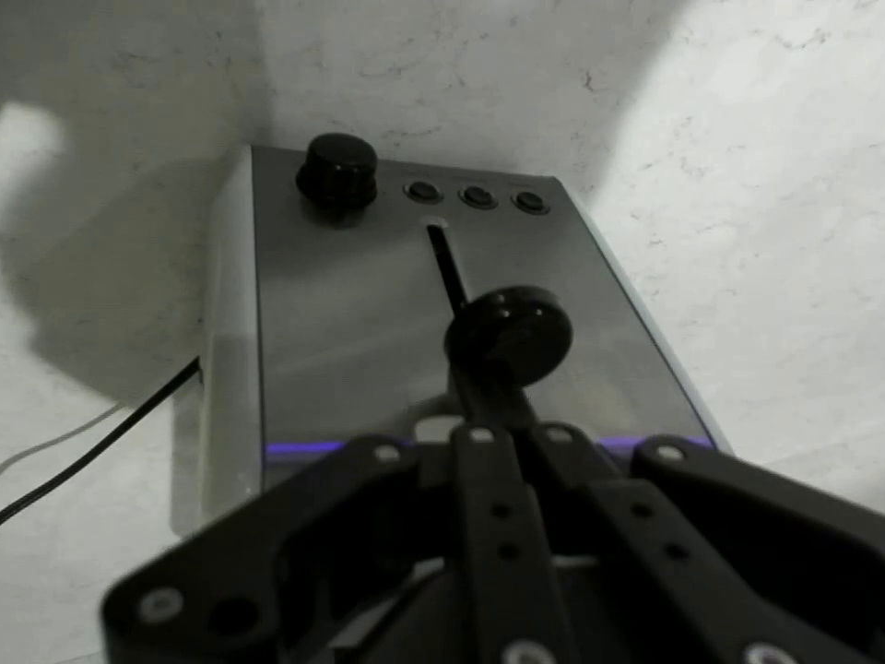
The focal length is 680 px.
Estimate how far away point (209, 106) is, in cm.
27.2
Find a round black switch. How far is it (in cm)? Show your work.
Position in the image: (335, 178)
Opposite edges: (335, 209), (338, 134)
Size in the image = sqrt((338 - 335)**2 + (209 - 134)**2) = 75 px
Real size ~ 2.8 cm
Depth = focal length * real size / size in the image = 680 * 2.8 / 75 = 25.4 cm
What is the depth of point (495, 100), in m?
0.287
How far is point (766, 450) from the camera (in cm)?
52.9
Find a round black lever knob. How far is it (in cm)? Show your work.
Position in the image: (511, 335)
Opposite edges: (456, 316), (569, 348)
Size in the image = sqrt((569 - 456)**2 + (348 - 316)**2) = 117 px
Real size ~ 2.9 cm
Depth = focal length * real size / size in the image = 680 * 2.9 / 117 = 16.9 cm
